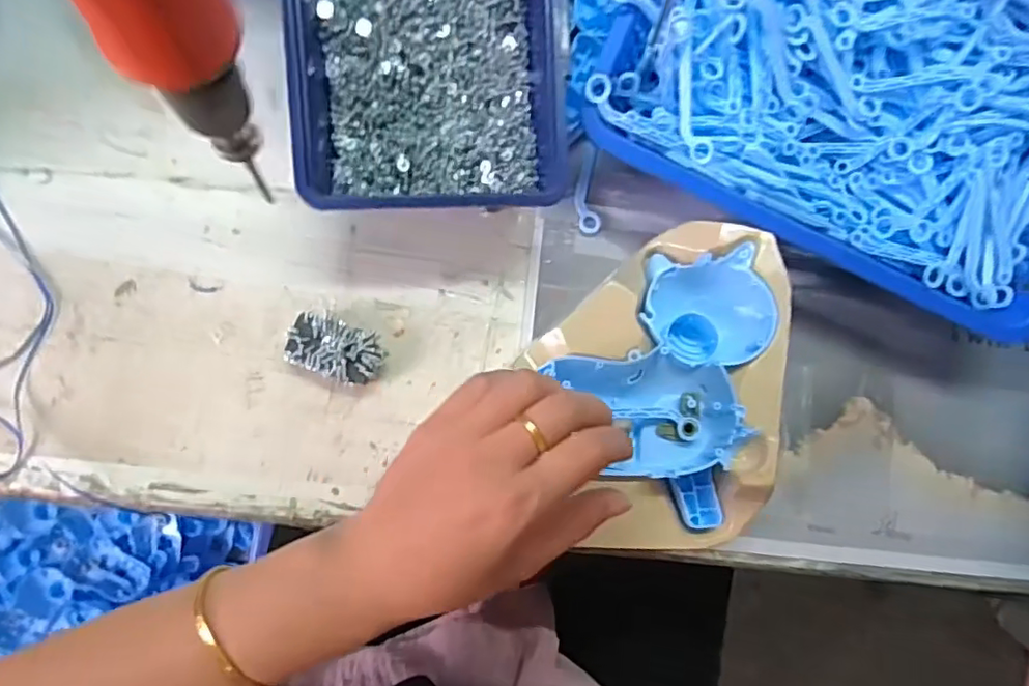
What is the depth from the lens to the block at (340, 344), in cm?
35.8
